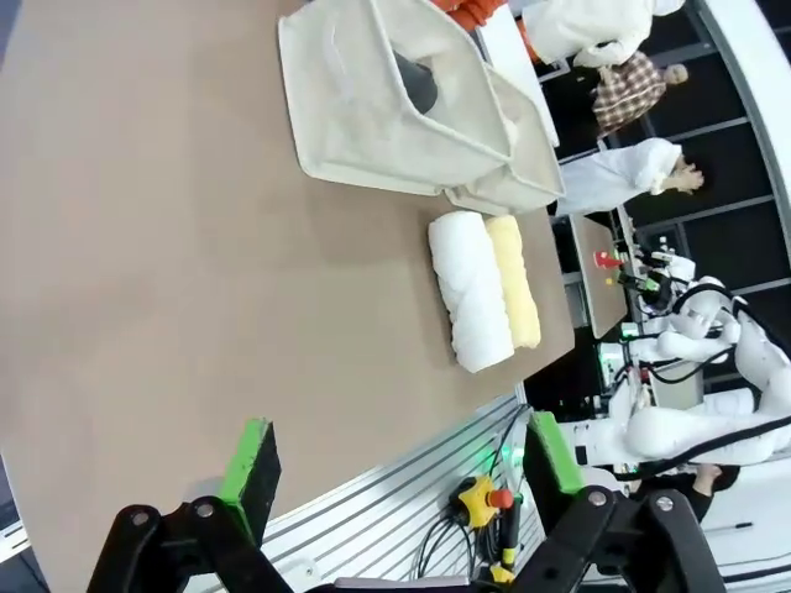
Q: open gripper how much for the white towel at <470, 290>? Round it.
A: Around 0.08 m
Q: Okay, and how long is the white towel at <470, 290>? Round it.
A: Around 0.20 m
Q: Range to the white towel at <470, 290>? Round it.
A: Around 0.57 m
